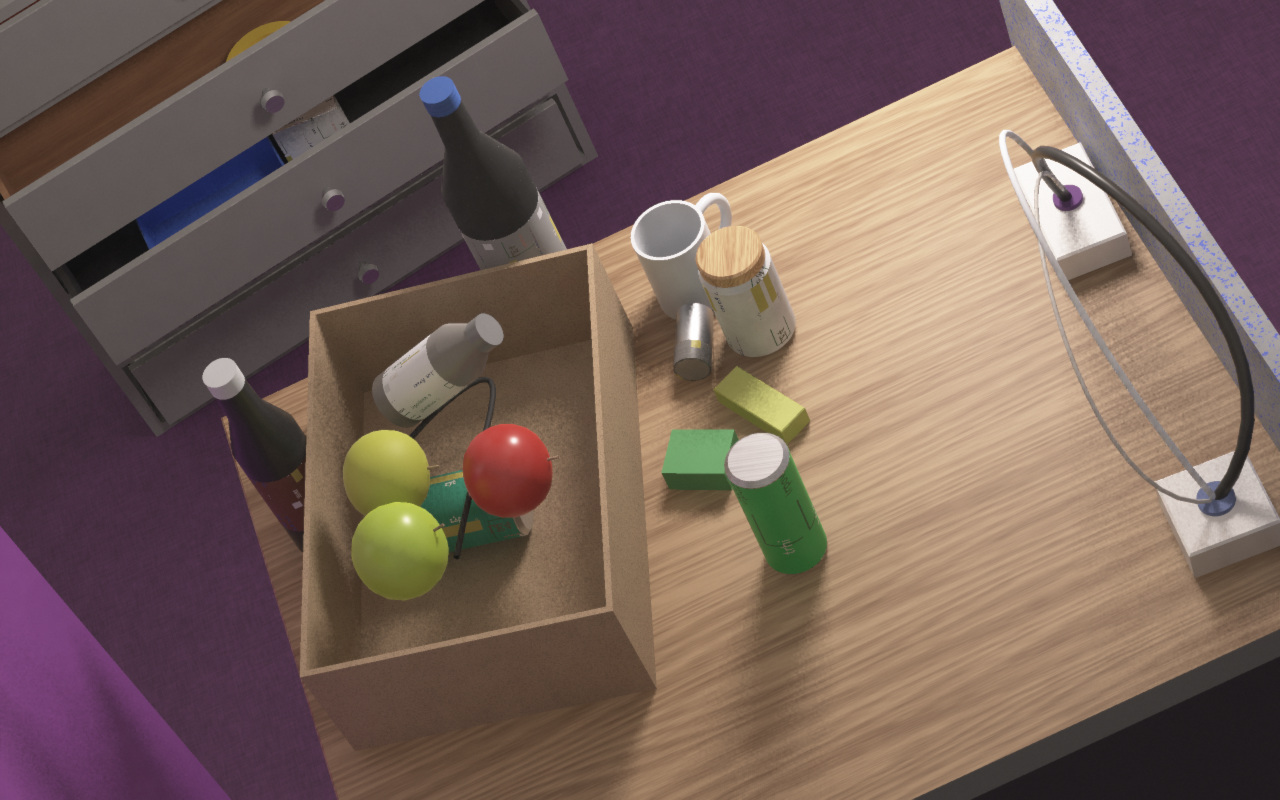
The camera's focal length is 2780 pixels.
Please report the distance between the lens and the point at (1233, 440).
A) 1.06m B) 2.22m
B
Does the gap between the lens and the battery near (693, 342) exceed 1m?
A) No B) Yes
B
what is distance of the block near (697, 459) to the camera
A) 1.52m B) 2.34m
B
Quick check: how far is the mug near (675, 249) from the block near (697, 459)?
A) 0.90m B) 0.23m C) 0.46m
B
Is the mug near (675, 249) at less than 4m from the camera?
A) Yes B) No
A
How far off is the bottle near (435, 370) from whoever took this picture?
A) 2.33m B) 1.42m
A
